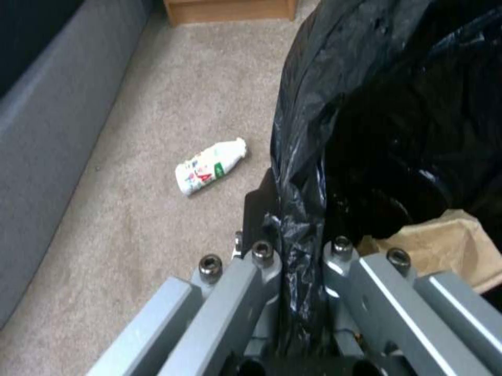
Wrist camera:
The overall length of the white bottle near (213,163) works out to 14 cm.
